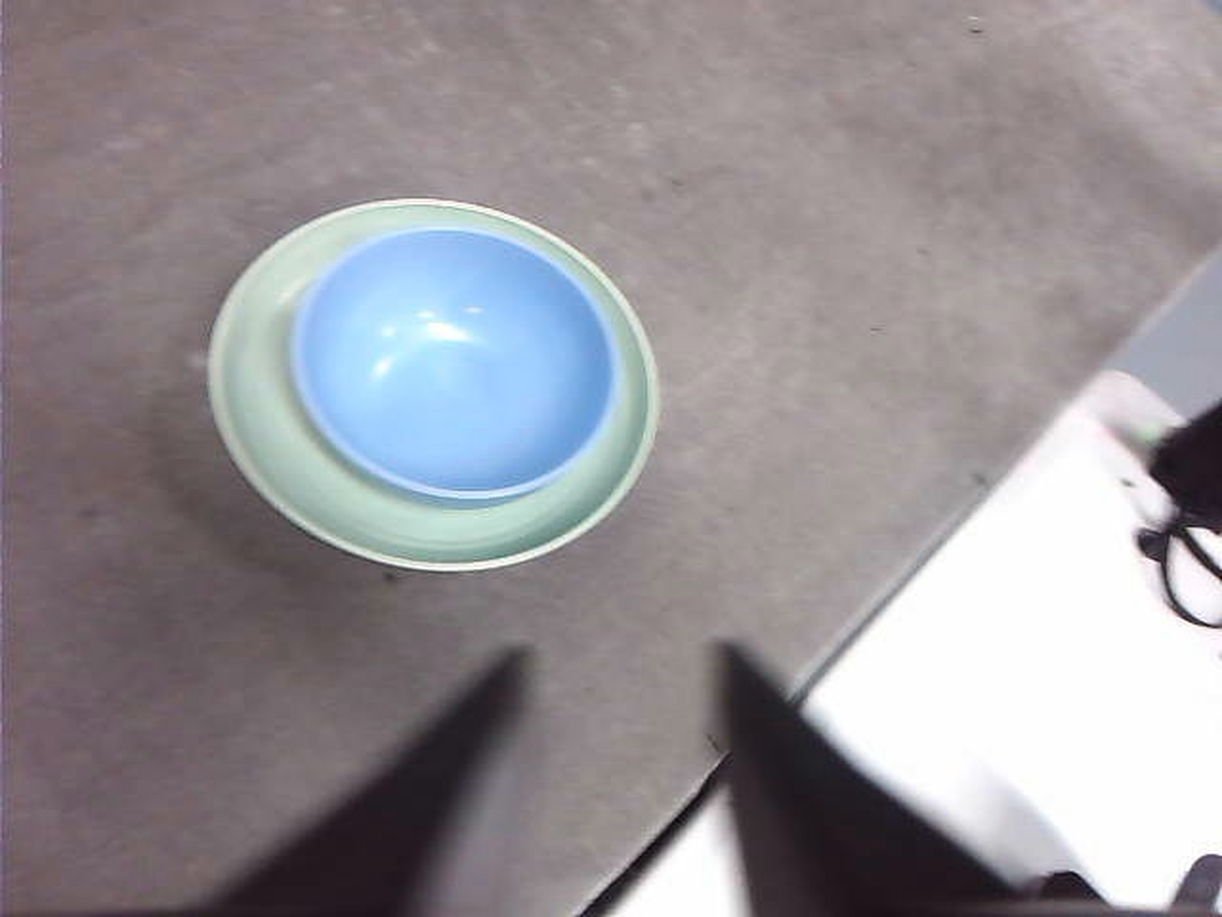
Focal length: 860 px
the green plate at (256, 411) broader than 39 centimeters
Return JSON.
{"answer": false}
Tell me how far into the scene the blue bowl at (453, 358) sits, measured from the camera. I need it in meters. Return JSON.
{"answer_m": 0.425}
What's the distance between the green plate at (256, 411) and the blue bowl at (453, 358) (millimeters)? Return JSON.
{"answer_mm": 93}
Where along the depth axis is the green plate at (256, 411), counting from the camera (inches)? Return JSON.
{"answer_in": 15.0}
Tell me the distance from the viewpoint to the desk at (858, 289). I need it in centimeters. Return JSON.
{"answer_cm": 52.2}
